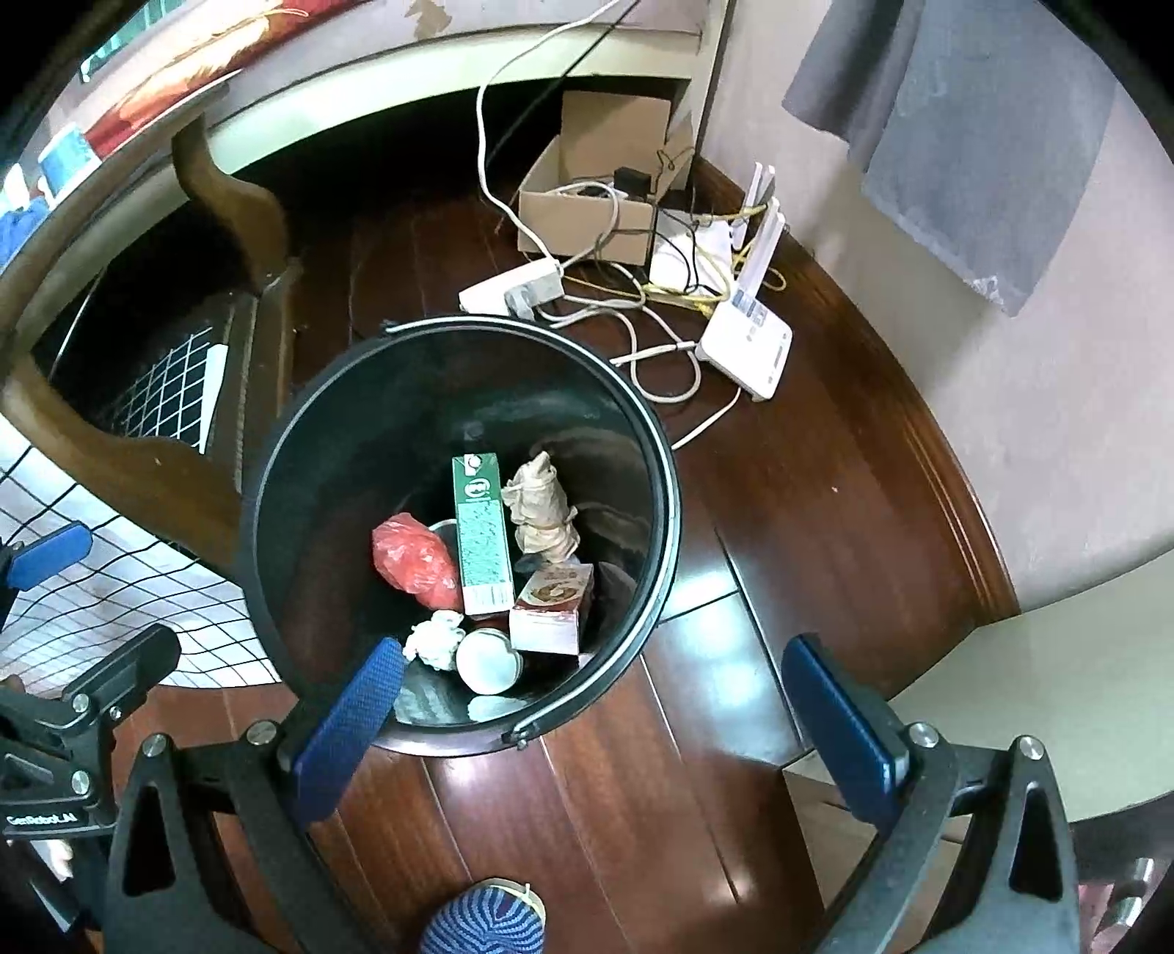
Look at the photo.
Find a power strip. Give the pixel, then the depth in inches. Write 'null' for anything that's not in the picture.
(x=514, y=290), 20.5 in

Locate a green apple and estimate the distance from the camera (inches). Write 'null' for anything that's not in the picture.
null

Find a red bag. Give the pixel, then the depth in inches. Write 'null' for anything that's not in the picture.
(x=413, y=562), 13.0 in

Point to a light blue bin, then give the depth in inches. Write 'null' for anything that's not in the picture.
null

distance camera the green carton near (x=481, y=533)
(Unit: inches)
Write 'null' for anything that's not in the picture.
about 13.6 in

